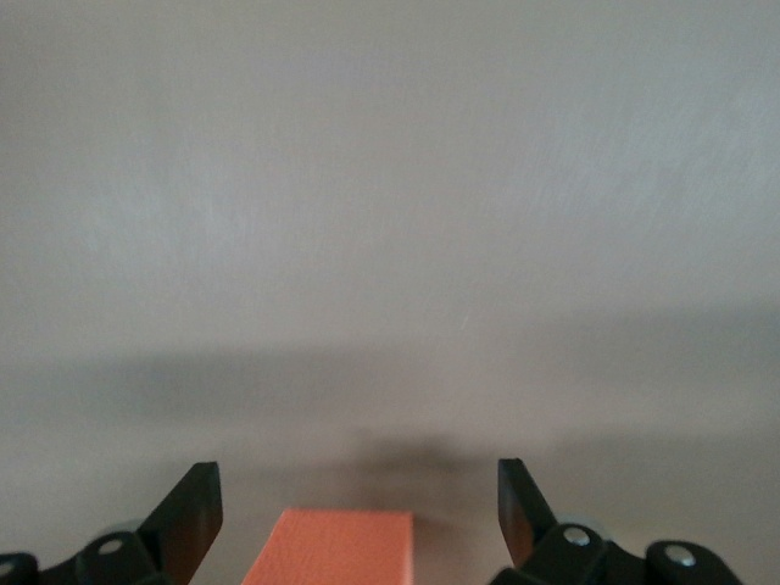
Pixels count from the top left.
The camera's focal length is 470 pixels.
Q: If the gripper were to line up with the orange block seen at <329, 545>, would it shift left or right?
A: left
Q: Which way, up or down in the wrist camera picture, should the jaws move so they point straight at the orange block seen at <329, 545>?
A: down
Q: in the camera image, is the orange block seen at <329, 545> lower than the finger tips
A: yes
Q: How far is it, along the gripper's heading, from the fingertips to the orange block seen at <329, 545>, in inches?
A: 1.0
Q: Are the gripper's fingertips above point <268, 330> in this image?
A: no
